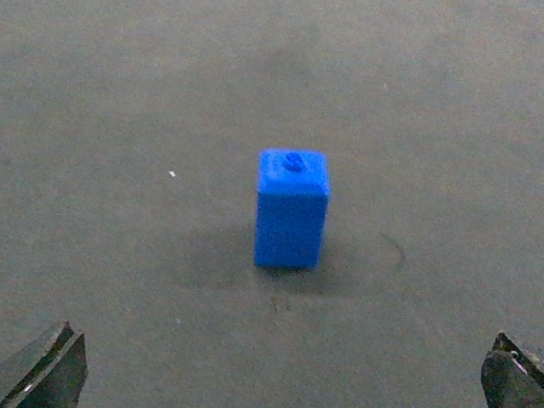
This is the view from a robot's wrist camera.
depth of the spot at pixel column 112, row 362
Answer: 27.9cm.
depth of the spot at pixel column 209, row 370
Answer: 28.0cm.
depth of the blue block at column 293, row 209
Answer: 30.9cm.
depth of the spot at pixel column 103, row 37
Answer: 64.6cm.
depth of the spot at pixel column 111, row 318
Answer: 30.2cm.
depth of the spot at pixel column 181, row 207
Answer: 38.7cm.
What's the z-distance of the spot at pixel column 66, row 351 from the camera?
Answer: 8.8cm.
